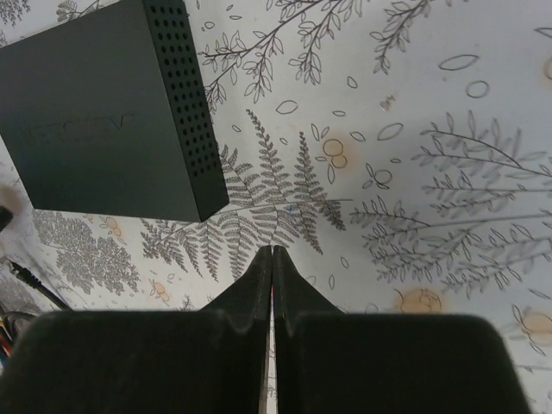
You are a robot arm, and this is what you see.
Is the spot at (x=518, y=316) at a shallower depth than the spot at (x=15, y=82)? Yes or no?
yes

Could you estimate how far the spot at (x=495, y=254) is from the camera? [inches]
Roughly 5.2 inches from the viewpoint.

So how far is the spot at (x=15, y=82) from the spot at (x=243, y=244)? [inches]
About 6.2 inches apart.

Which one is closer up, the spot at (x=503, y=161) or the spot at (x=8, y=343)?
I'd say the spot at (x=503, y=161).

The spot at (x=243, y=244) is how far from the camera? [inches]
Looks like 7.6 inches.

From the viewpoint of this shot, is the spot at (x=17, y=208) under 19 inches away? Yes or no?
yes

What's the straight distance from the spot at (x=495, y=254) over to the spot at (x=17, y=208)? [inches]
roughly 14.7 inches

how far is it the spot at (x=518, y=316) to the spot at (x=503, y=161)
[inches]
Close to 2.7 inches.

